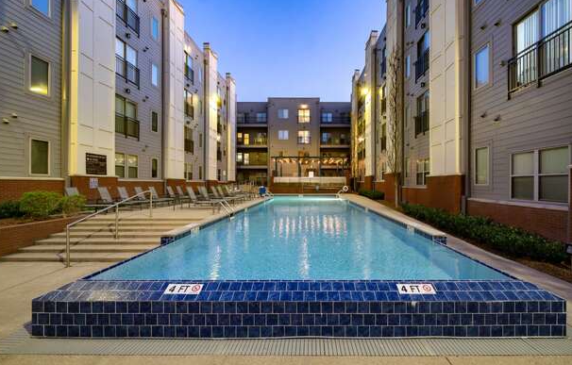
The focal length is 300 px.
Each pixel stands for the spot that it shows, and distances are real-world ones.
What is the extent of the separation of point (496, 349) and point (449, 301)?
615mm

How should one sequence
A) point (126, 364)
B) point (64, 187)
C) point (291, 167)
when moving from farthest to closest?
point (291, 167) > point (64, 187) > point (126, 364)

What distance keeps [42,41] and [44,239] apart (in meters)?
7.83

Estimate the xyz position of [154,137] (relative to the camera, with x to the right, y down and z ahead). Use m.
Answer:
(-8.39, -2.90, 19.30)

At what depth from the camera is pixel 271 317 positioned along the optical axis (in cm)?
359

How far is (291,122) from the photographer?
142ft

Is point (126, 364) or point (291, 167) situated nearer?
point (126, 364)

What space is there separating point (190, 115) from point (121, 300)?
22602 millimetres

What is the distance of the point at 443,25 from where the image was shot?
12.1 metres

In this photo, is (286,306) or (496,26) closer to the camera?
(286,306)

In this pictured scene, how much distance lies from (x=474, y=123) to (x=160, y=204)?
49.7ft

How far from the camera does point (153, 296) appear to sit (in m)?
3.71

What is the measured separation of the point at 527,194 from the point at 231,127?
110 feet

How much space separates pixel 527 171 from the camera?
7971 mm

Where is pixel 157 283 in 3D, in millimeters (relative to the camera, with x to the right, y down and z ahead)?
(-1661, 1302, 3939)

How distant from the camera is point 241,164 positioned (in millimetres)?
43981

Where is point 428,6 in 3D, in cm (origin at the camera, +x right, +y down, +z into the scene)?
(688, -855, 1414)

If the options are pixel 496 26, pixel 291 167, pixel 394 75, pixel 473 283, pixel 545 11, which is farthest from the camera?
pixel 291 167

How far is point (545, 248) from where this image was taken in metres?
6.07

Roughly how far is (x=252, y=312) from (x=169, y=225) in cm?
650

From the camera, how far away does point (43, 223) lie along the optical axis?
26.6 feet

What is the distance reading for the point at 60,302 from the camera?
12.2 ft

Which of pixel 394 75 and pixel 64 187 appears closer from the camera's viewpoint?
pixel 64 187
